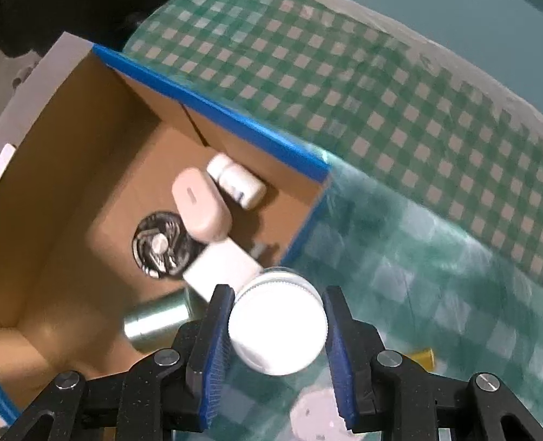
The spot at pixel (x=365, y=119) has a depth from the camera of 64.2 cm.
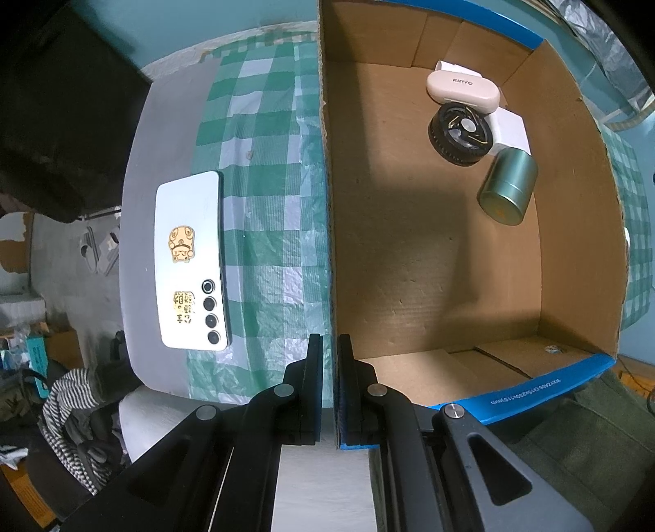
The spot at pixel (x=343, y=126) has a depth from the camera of 19.5 cm.
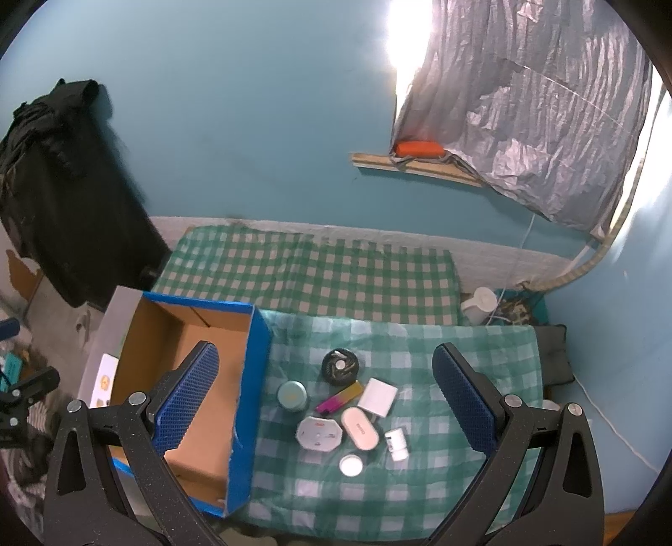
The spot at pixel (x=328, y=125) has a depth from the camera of 63.7 cm.
